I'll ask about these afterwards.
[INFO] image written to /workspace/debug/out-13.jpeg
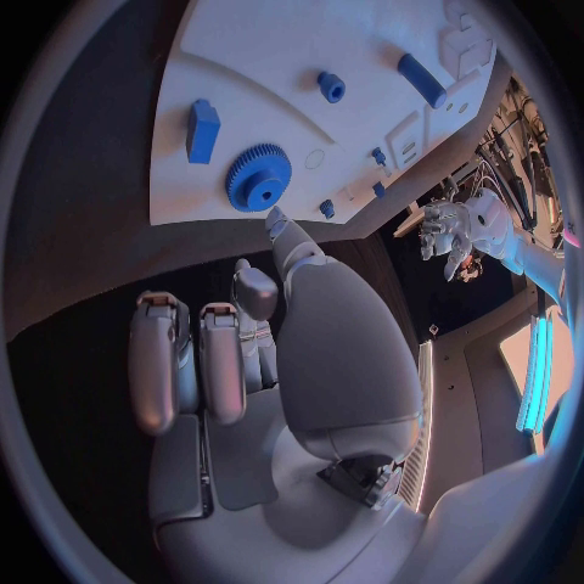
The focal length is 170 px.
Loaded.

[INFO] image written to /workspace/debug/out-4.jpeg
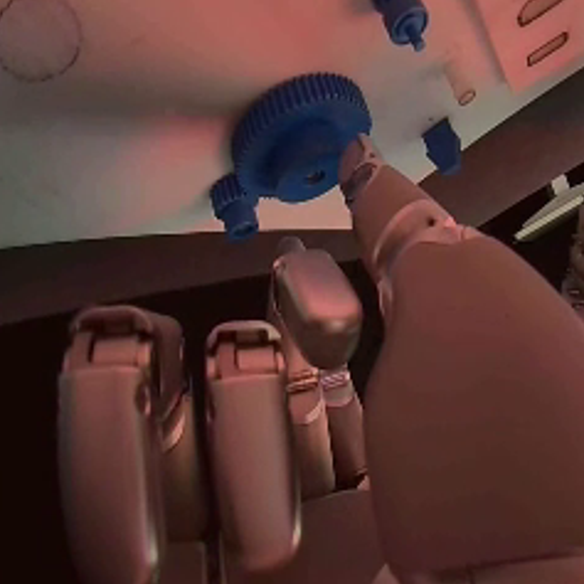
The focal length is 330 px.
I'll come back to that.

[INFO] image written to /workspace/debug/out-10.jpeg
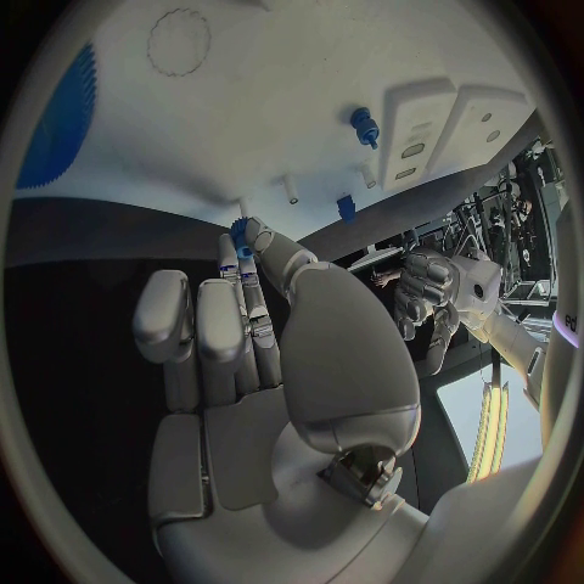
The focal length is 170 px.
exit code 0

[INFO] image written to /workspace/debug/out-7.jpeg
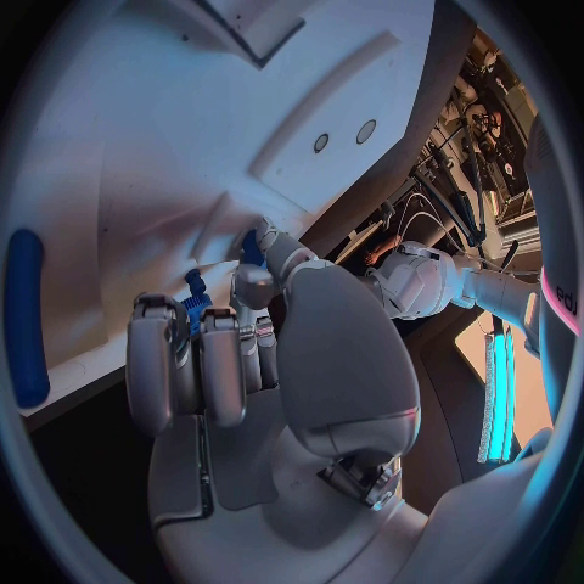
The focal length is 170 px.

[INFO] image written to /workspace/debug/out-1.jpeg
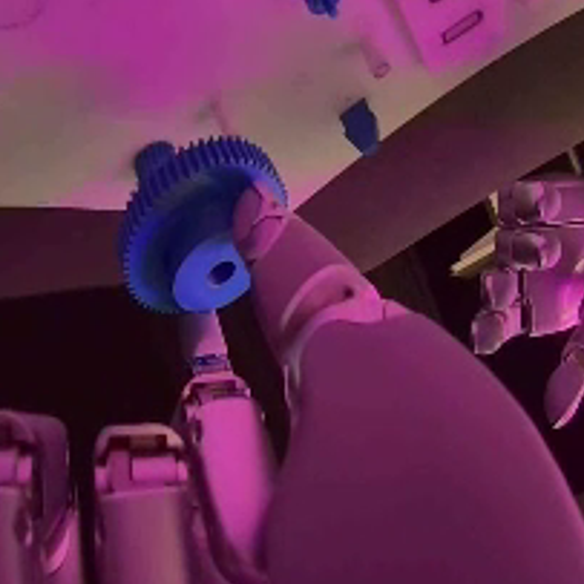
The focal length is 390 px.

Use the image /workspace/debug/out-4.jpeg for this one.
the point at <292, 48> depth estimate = 10.0 cm
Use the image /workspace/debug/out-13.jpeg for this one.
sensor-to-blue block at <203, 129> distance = 5.7 cm
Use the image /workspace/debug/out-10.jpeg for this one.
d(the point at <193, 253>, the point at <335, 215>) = 20.4 cm
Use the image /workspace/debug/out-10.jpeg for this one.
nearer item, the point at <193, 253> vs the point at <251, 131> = the point at <251, 131>
